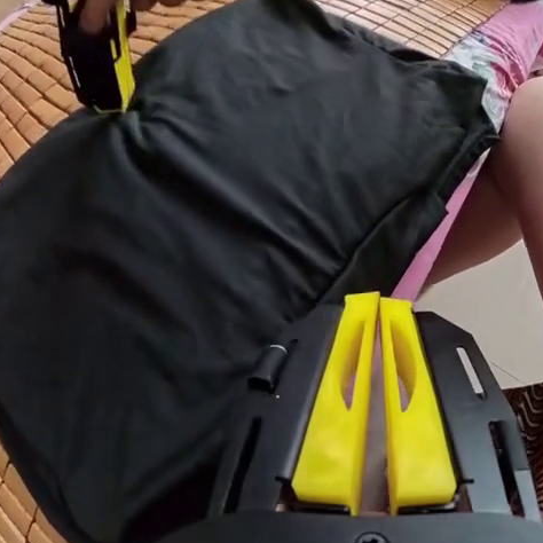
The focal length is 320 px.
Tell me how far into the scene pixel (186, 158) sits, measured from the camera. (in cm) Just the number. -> 23.3
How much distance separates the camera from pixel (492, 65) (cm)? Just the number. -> 27.7
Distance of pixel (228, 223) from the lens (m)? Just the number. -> 0.210
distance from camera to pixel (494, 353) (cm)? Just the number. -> 65.1
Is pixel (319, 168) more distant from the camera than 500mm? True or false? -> false
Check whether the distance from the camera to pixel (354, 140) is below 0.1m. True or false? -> false
